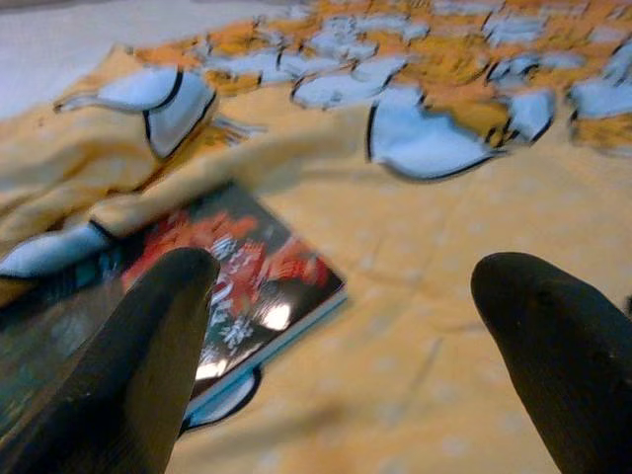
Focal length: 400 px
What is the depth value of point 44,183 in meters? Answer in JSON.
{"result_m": 0.294}
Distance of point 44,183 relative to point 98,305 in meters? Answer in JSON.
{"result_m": 0.113}
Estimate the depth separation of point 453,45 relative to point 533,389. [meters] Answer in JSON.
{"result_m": 0.601}
